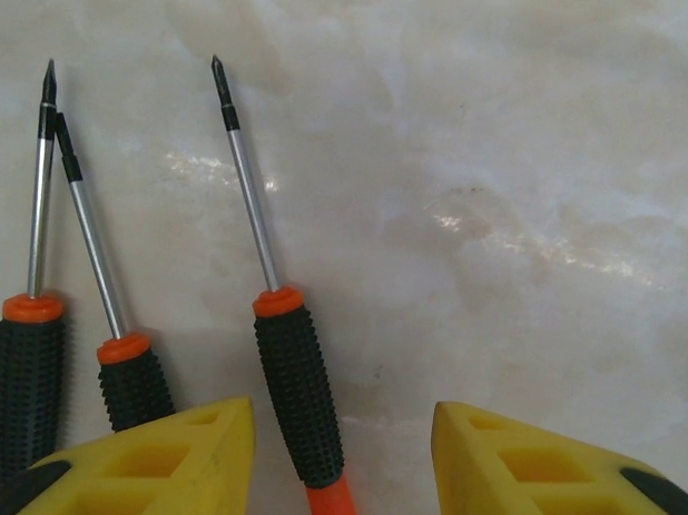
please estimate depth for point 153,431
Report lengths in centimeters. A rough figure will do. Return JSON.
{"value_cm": 7}
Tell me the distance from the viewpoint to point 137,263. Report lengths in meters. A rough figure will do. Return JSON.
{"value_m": 0.10}
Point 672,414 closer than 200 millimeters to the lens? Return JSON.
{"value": true}
